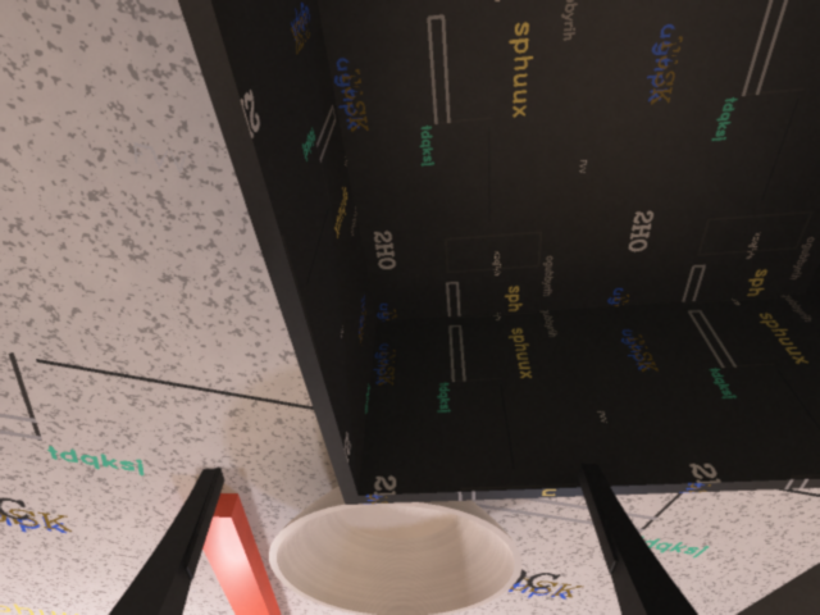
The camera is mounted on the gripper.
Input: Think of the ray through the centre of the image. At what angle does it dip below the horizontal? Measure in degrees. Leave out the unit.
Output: 51
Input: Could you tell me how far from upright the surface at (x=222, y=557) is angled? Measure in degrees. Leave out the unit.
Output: 90
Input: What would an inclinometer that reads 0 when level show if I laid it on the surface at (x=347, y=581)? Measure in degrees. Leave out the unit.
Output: 52
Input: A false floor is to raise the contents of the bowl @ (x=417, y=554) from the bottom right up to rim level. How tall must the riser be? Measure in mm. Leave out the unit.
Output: 35
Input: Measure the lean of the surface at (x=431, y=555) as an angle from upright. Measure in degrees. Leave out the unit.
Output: 43
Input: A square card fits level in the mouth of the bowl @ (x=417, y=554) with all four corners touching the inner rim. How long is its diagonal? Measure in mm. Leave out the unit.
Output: 127
